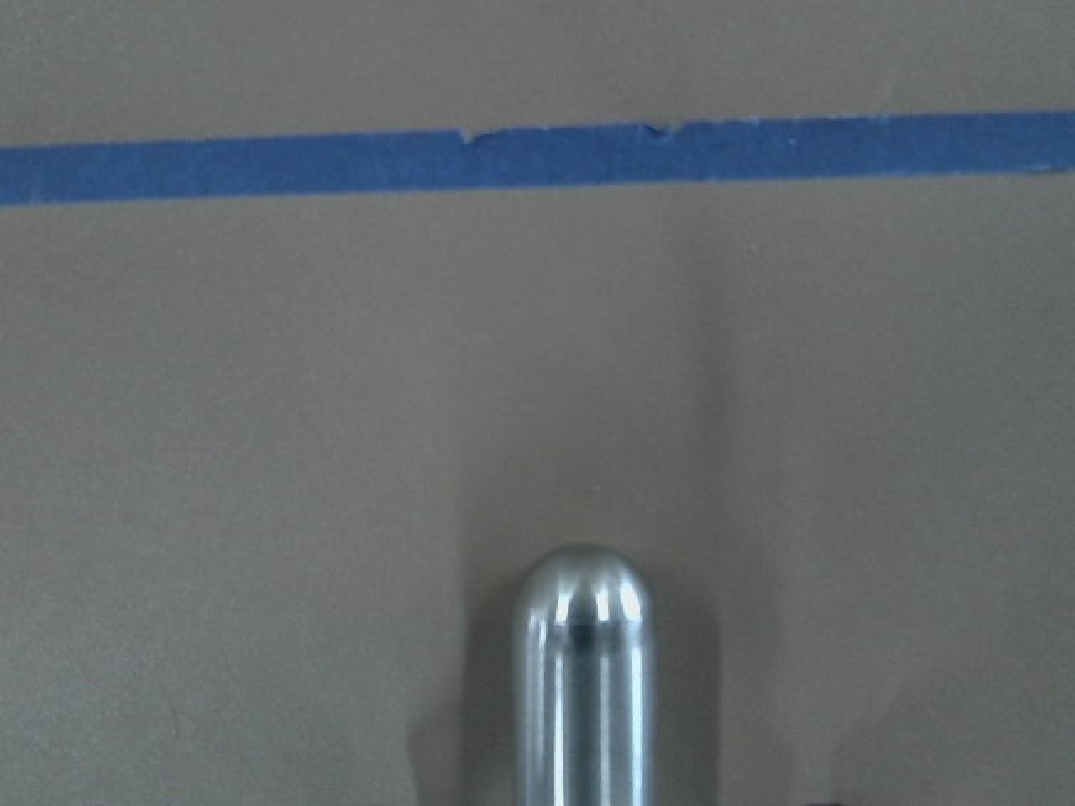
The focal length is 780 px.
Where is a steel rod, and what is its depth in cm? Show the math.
Position in the image: (583, 672)
Endpoints: (514, 675), (654, 675)
Span in the image = 654 − 514 = 140 px
Real span ≈ 2.4 cm
Depth = focal length × real span ÷ span in the image = 780 × 2.4 ÷ 140 = 13.4 cm
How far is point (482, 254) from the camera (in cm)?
13.5
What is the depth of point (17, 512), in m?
0.145
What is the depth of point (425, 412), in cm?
13.9
